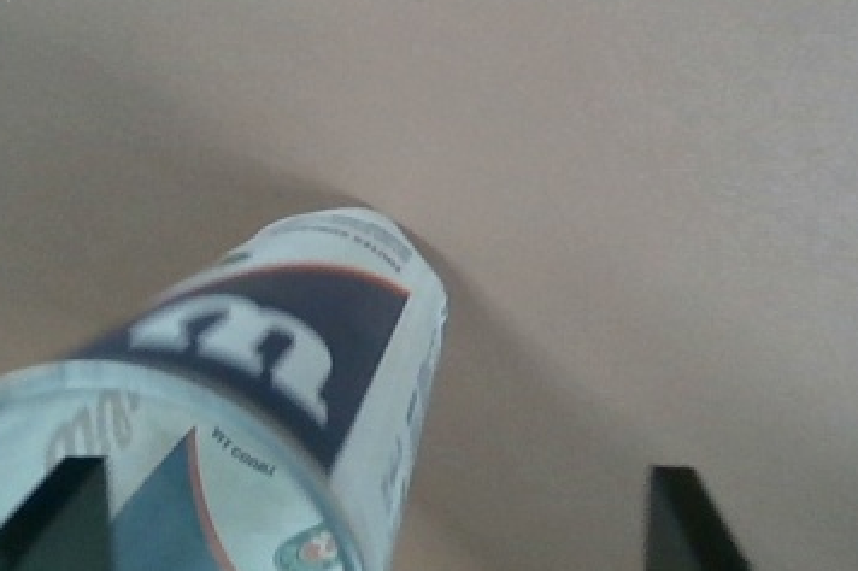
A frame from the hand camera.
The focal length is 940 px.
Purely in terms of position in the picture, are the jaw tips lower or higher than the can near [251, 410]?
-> lower
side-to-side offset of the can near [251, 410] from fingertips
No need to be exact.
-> 2 cm to the left
